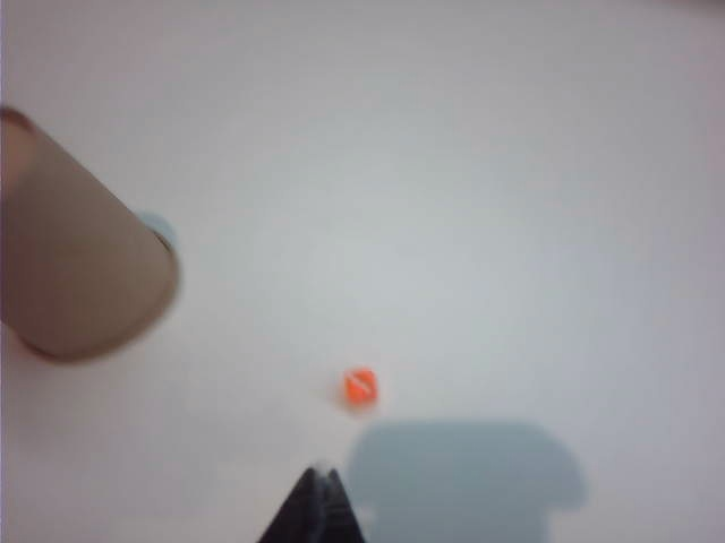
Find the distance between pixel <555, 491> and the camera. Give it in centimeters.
19.2 centimeters, roughly.
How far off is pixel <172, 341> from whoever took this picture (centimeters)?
Maybe 23.1 centimeters.
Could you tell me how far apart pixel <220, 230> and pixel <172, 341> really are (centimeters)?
Straight line: 6.1 centimeters.
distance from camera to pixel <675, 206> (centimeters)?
About 25.0 centimeters.
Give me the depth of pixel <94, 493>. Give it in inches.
Maybe 7.9 inches.
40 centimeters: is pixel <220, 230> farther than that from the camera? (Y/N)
N
